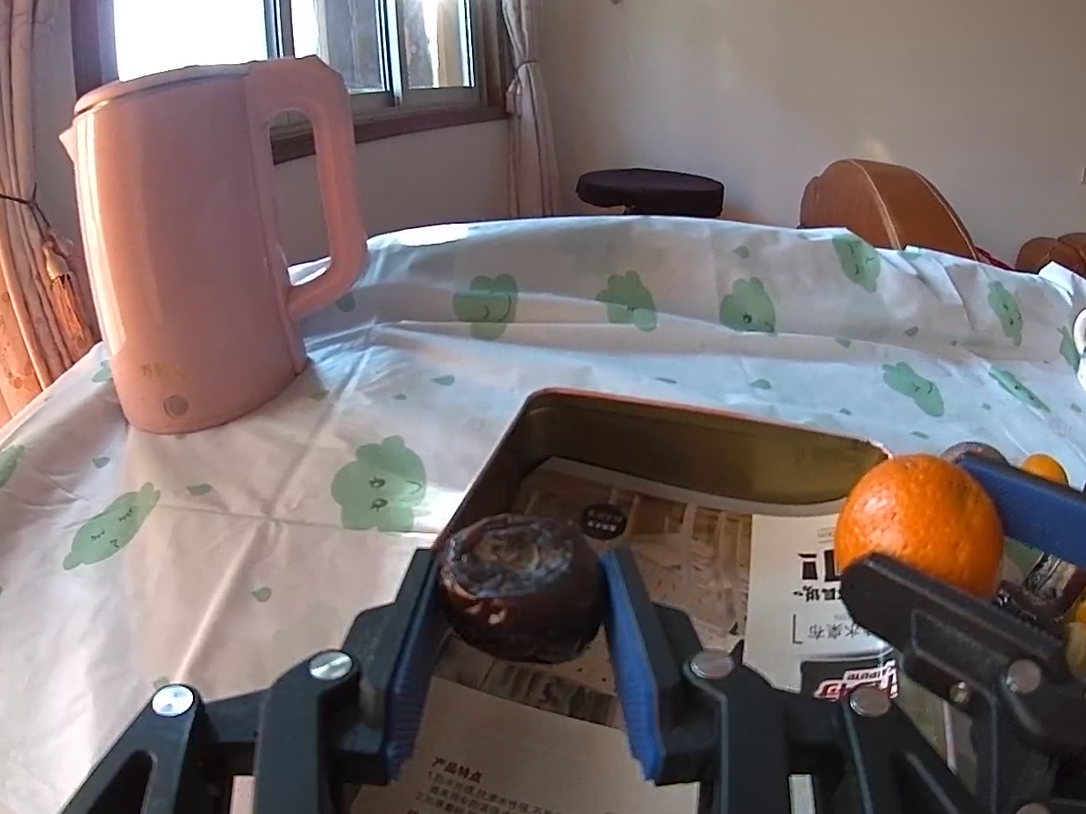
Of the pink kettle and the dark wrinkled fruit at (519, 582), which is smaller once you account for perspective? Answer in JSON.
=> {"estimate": "dark wrinkled fruit"}
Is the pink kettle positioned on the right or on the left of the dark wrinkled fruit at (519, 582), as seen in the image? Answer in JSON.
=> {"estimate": "left"}
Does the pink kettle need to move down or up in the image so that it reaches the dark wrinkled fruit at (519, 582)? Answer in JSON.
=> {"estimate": "down"}
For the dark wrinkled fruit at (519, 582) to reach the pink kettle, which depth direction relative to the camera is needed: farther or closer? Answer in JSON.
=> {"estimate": "farther"}
